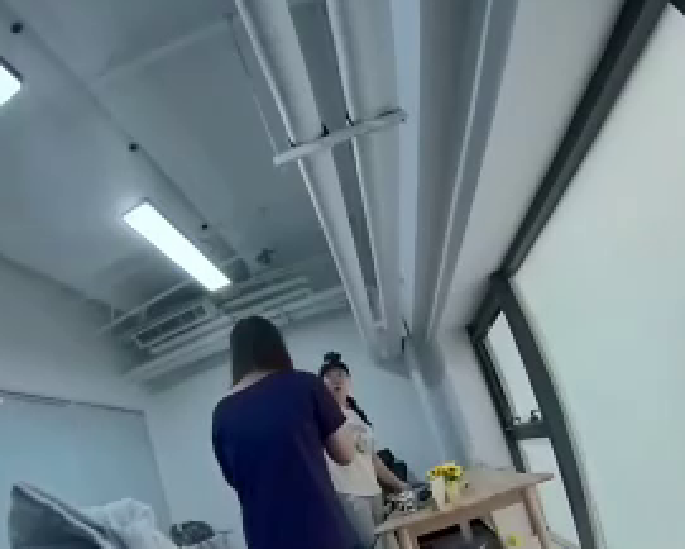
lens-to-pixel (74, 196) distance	2.70 meters
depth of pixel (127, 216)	2.31 meters
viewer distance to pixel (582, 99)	1.09 meters
